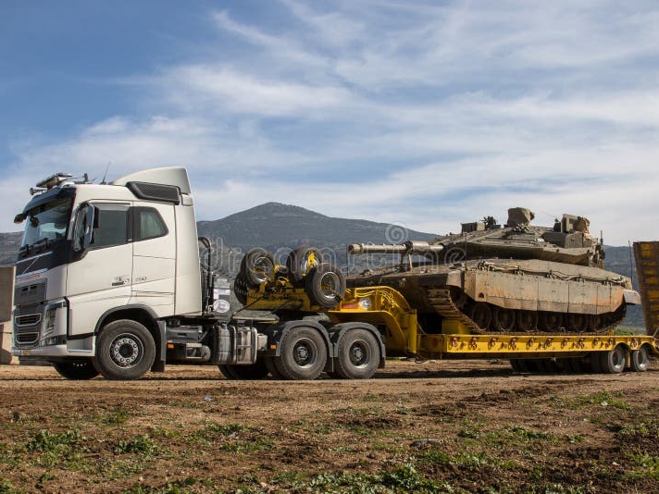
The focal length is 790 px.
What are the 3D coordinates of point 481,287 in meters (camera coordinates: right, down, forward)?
(3.74, 0.99, 19.29)

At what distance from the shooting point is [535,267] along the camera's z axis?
21.3m

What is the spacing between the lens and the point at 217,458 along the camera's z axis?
7.40 meters

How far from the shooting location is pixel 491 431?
9119 millimetres

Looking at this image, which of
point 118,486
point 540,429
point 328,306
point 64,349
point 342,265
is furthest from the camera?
point 342,265

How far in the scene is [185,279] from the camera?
48.5 feet

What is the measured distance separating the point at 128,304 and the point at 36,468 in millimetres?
7346

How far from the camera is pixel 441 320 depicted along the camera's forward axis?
1997cm

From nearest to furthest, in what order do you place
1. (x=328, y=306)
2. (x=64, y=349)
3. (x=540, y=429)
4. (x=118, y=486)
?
(x=118, y=486) < (x=540, y=429) < (x=64, y=349) < (x=328, y=306)

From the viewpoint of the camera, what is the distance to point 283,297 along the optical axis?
697 inches

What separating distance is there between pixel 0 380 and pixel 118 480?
30.2ft

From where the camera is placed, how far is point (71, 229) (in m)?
13.6

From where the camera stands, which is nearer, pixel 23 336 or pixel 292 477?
pixel 292 477

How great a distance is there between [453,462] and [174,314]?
27.6ft

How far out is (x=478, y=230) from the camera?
23.0 m

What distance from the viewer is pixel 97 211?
1374cm

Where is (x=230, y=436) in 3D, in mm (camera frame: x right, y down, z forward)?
(-1063, 2024, 8427)

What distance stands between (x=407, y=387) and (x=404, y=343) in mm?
3745

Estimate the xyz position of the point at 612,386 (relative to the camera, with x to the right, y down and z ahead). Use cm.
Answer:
(578, 285, 1603)

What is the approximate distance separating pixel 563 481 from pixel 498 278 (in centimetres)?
1329

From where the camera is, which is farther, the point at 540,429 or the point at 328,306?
the point at 328,306

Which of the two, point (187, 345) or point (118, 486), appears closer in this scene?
point (118, 486)

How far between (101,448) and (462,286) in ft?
41.1
